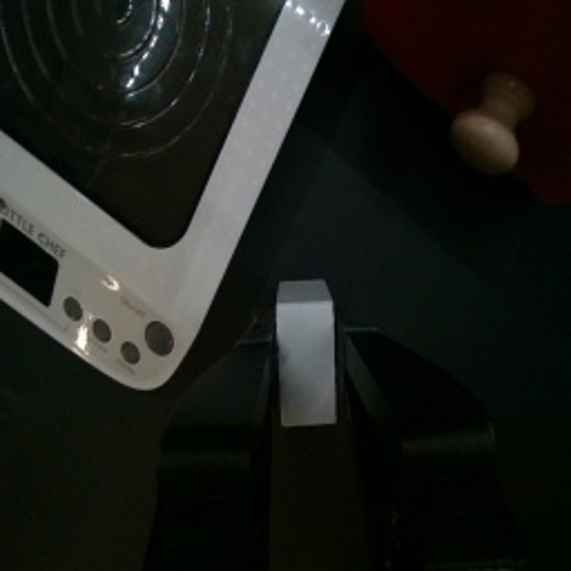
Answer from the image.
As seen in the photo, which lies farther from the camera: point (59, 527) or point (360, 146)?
Point (59, 527).
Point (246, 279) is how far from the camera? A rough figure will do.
0.16 metres.
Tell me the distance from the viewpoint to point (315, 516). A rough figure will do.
0.18 metres.
